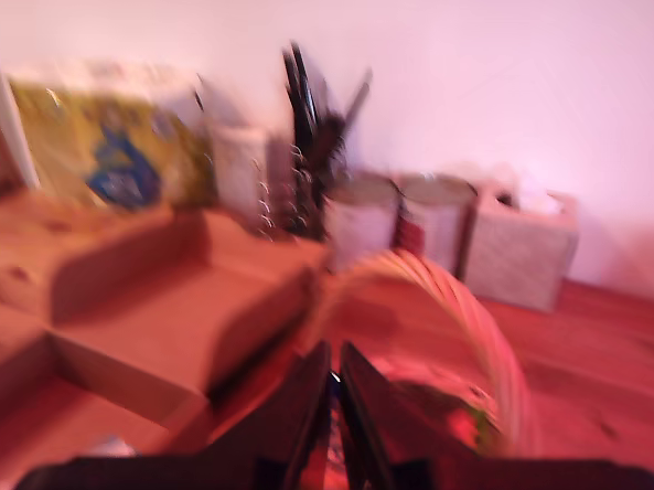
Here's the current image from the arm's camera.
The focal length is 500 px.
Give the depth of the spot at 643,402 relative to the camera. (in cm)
From where the picture was taken, the spot at 643,402 is about 50 cm away.
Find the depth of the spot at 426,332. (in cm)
Seen from the camera, the spot at 426,332 lies at a depth of 60 cm.
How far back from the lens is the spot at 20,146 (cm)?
The camera is separated from the spot at 20,146 by 101 cm.
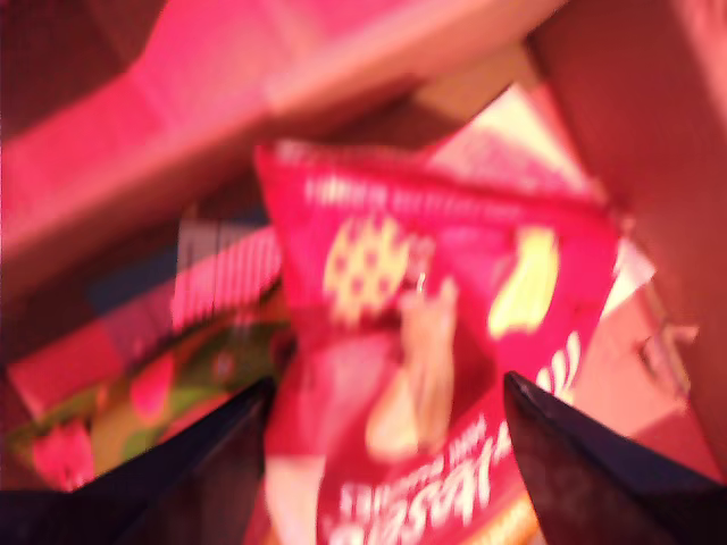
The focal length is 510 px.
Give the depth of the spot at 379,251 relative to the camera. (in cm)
From where the picture was taken, the spot at 379,251 is about 10 cm away.
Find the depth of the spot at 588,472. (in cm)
Seen from the camera, the spot at 588,472 lies at a depth of 9 cm.
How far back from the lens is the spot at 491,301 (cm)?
The camera is separated from the spot at 491,301 by 12 cm.
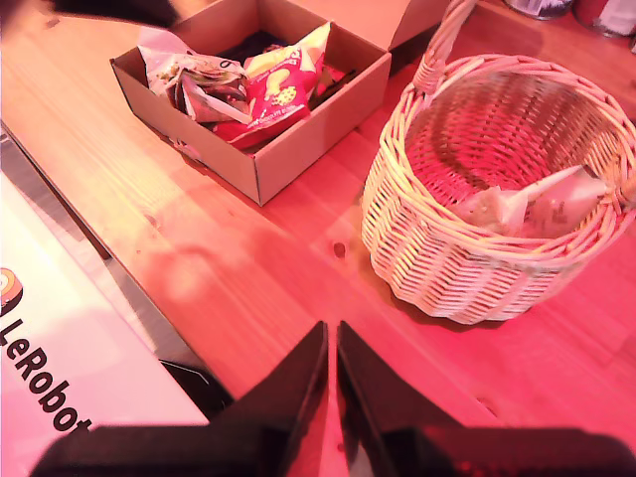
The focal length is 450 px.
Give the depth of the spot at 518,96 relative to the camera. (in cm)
From where the picture was taken, the spot at 518,96 is about 40 cm away.
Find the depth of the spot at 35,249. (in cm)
Seen from the camera, the spot at 35,249 lies at a depth of 38 cm.
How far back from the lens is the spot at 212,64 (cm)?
The camera is separated from the spot at 212,64 by 45 cm.
